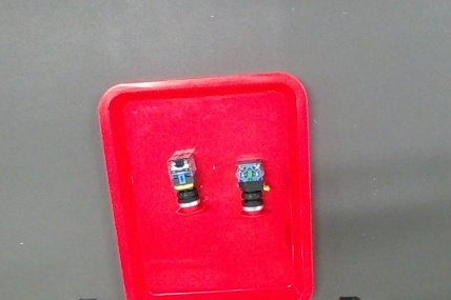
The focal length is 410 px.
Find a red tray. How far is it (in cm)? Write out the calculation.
Pixel: (209, 261)
Endpoints: (111, 203), (310, 190)
Span in pixels = √((310 − 111)² + (203 − 190)²) = 199 px
True span ≈ 26.5 cm
Distance = focal length × true span / span in pixels = 410 × 26.5 / 199 = 54.6 cm
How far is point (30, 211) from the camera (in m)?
0.571
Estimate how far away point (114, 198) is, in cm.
54.0
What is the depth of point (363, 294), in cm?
60.3
